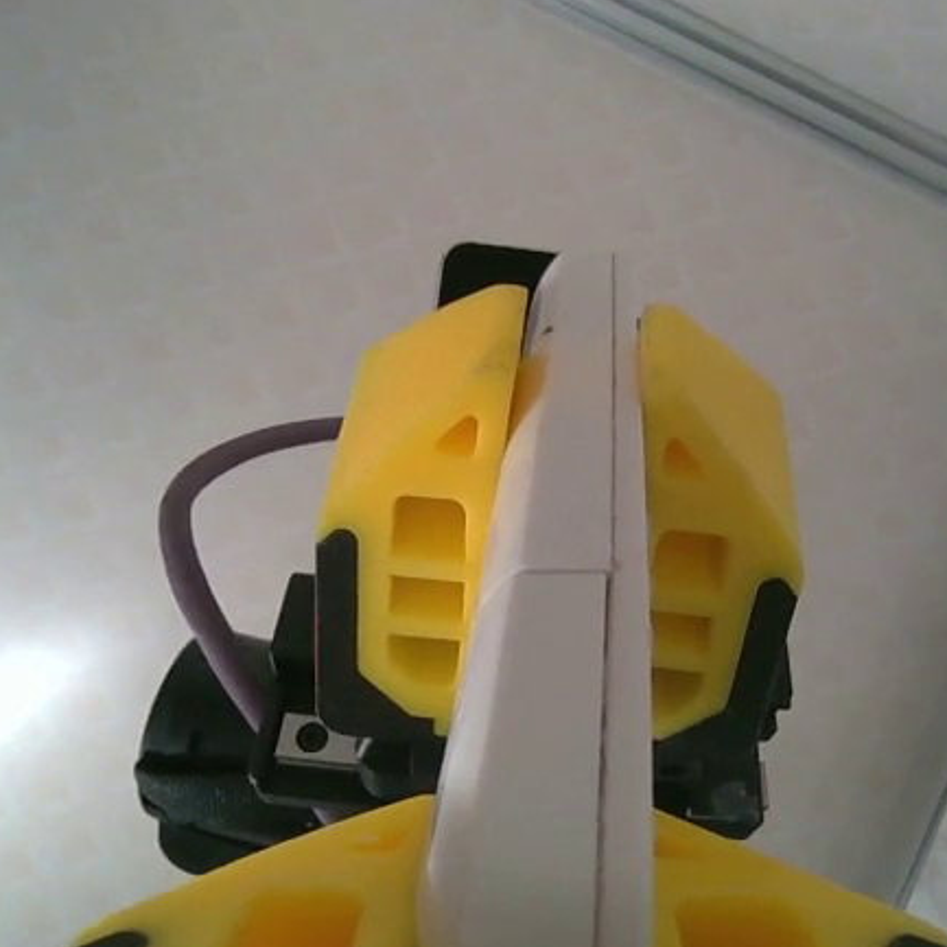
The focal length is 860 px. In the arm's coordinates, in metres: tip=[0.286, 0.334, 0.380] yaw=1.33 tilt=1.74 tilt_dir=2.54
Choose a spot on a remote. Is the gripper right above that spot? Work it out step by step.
Remote: pixel (552, 707)
Going straight down, the gripper lands: right of the picture
Error right in the picture ≈ 0.021 m (measured parallel to the ground, though from here the point appears left of the landing spot)
Error up in the picture ≈ -0.028 m
Picture right, in the arm's axes = (cos(yaw), sin(yaw)) = (cos(1.33), sin(1.33)) = (0.238, 0.971)
Picture up, in the arm's axes = (-sin(yaw), cos(yaw)) = (-0.971, 0.238)
Move = error right × picture right + error up × picture up = 0.021 × (0.238, 0.971) + (-0.028) × (-0.971, 0.238) = (0.032, 0.014) m
Target = tip + move = (0.286, 0.334) + (0.032, 0.014) = (0.318, 0.348) m
Distance to move = √(0.032² + 0.014²) = 0.035 m
Lined up (within 0.02 m)? 0.035 ≥ 0.02, so no
